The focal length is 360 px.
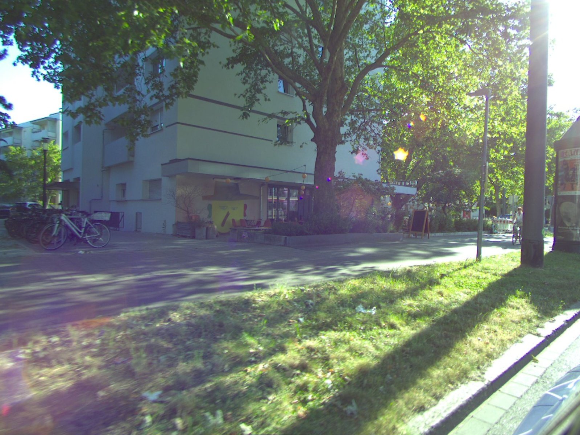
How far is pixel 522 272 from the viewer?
28.0ft

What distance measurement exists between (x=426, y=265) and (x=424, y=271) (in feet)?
2.26

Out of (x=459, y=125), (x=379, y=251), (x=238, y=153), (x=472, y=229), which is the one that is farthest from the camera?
(x=472, y=229)

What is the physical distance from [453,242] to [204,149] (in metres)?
11.6

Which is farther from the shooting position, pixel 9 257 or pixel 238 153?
pixel 238 153

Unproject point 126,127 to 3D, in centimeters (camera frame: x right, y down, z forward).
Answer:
(-550, -291, 1178)

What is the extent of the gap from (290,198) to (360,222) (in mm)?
8431

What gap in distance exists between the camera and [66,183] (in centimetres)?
2175

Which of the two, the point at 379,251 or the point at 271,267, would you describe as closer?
the point at 271,267

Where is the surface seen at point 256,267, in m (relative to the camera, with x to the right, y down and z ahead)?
(-0.68, 0.95, 7.10)

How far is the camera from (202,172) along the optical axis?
15374 millimetres

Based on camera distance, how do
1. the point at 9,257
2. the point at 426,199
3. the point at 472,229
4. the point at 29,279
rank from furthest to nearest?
the point at 472,229, the point at 426,199, the point at 9,257, the point at 29,279

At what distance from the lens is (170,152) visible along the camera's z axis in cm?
1626

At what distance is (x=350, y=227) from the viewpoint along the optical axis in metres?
13.3

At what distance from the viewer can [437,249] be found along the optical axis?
12155mm

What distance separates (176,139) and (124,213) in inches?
304

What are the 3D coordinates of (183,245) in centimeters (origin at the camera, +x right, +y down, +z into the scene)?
(-299, 77, 996)

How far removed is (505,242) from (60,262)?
55.7ft

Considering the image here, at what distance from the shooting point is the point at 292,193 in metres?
22.0

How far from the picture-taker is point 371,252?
10385 mm

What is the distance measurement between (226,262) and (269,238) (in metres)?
4.34

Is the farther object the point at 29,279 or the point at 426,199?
the point at 426,199

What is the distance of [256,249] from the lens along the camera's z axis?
986 cm
